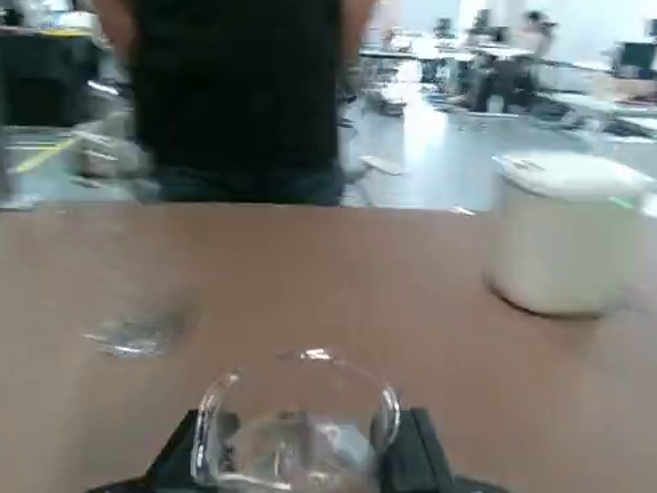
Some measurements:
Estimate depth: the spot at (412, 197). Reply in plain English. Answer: Roughly 2.94 metres from the viewpoint.
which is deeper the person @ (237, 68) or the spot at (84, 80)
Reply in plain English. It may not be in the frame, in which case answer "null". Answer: The spot at (84, 80), I'd say.
